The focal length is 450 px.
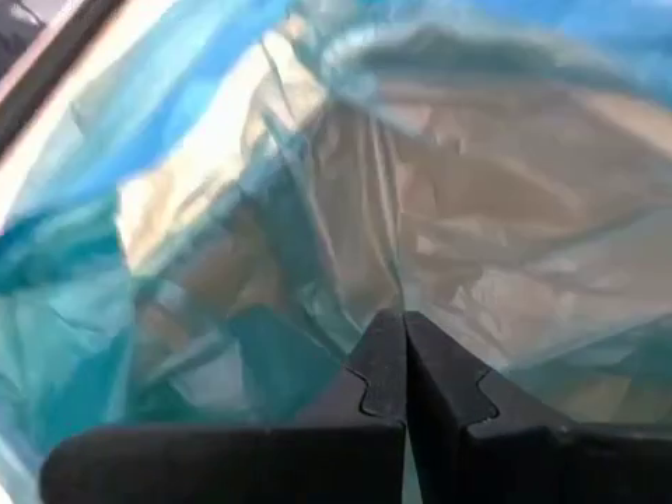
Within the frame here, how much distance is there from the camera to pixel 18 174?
40.7cm

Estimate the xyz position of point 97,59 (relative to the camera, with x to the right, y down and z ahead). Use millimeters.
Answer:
(-236, -191, 466)

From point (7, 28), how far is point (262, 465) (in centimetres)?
93.4

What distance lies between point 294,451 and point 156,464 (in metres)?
0.011

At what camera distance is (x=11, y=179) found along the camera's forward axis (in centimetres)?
40.4

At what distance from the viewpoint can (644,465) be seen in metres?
0.034

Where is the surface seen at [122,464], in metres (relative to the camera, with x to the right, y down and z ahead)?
(-0.016, 0.016, 0.036)

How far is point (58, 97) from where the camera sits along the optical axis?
0.443m

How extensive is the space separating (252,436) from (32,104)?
50.3cm

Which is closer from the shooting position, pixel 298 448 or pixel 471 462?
pixel 298 448

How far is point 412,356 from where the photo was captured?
8.3 cm

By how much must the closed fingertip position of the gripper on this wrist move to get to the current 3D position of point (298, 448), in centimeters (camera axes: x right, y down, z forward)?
(-2.0, -0.5, -7.4)

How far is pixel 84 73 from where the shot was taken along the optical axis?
0.458 metres

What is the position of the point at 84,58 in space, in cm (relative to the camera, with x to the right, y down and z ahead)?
(-24.8, -19.2, 46.5)

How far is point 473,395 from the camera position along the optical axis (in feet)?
0.211

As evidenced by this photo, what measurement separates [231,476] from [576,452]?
2.7 cm

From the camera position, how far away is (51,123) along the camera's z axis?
16.97 inches

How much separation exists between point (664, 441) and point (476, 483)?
0.028 metres

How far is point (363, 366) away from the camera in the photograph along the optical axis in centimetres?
7.5

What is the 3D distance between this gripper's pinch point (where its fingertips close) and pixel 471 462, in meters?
0.051
